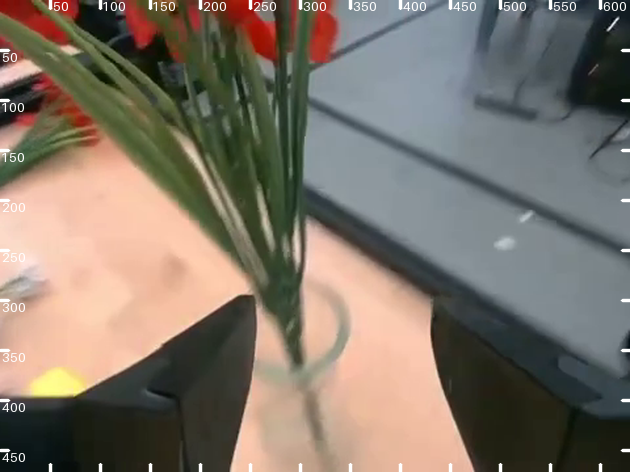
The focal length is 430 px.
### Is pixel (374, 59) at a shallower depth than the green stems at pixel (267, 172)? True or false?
False.

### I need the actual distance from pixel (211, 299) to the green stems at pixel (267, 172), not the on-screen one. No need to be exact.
Somewhere around 9 in.

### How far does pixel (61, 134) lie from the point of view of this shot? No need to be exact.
19 in or so.

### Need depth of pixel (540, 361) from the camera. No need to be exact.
The depth is 3 in.

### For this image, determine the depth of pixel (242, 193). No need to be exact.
About 5 in from the camera.

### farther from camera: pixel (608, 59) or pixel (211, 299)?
Pixel (608, 59) sits farther back.

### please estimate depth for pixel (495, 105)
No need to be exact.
About 83 in.

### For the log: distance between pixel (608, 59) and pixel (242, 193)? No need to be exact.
I'd say 92 in.

